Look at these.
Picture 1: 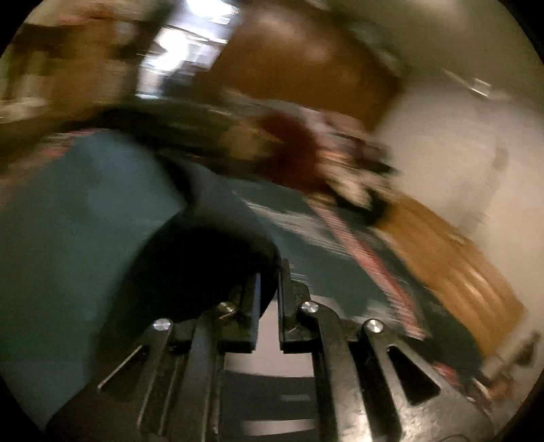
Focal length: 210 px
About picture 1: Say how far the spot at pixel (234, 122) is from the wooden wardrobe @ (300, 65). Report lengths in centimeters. 112
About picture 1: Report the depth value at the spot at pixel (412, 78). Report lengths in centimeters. 150
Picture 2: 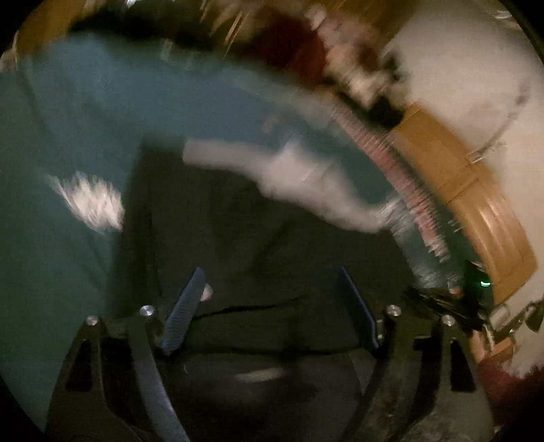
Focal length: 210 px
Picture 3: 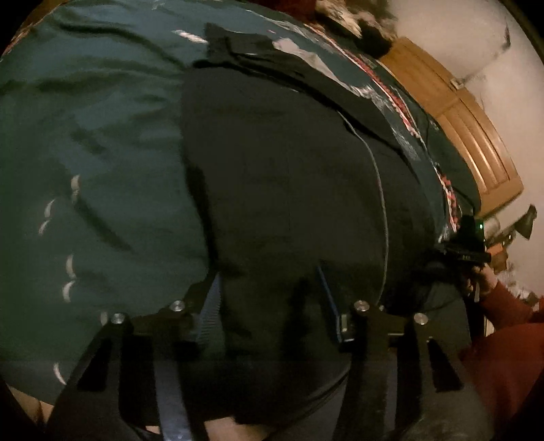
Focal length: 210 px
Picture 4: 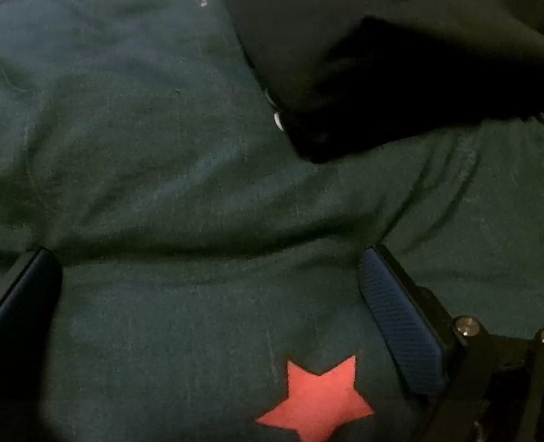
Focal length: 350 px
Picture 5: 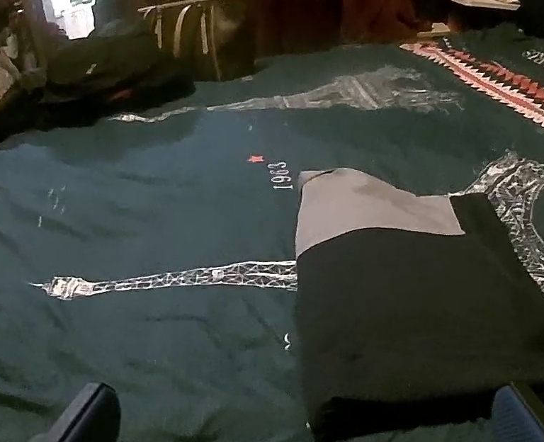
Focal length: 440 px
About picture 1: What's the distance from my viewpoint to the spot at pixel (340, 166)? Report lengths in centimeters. 153
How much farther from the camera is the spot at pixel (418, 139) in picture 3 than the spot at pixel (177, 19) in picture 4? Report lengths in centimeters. 48
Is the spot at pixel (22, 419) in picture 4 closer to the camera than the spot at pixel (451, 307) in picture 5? yes
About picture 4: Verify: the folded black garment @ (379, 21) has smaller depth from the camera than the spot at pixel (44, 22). yes
